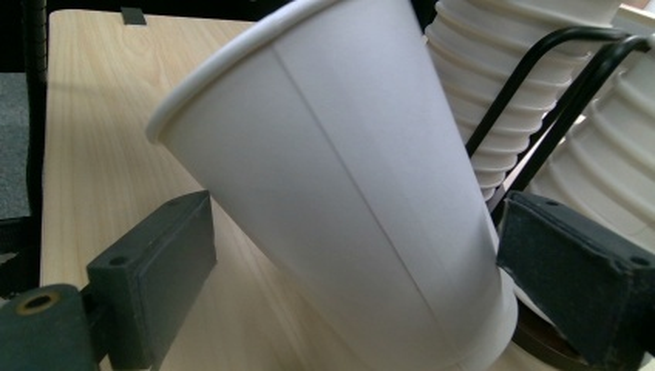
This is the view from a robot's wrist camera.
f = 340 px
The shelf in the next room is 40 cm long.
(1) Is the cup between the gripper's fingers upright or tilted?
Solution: Tilted
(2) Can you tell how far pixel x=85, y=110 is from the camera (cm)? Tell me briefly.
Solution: Somewhere near 22.9 centimeters.
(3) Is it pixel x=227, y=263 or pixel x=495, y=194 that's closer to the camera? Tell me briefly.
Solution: Pretty sure it's pixel x=227, y=263.
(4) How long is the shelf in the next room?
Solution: 40 cm
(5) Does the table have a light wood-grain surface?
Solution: Yes, the table has a light wood-grain surface.
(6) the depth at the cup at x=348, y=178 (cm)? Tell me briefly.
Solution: 6.9 centimeters from the camera.
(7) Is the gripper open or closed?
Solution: Partly open, around a cup
